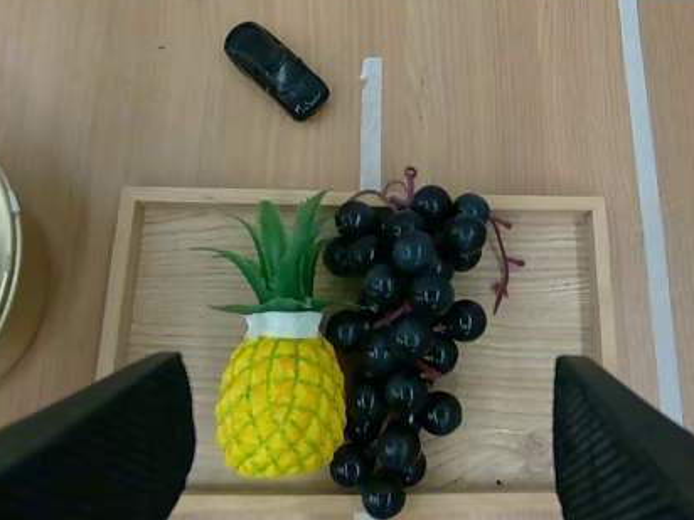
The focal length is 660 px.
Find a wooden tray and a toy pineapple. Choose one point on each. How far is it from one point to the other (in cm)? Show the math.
Wooden tray: pixel (496, 465), depth: about 33.9 cm
Toy pineapple: pixel (282, 382), depth: about 28.9 cm
Offset in the image plane: about 11.4 cm
Depth offset = 33.9 - 28.9 = 5.0 cm
Distance = sqrt(offset in the image plane^2 + depth offset^2) = sqrt(11.4^2 + 5.0^2) = 12.4 cm
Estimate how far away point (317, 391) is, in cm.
29.5
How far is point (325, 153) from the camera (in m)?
0.39
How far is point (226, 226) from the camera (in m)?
0.36
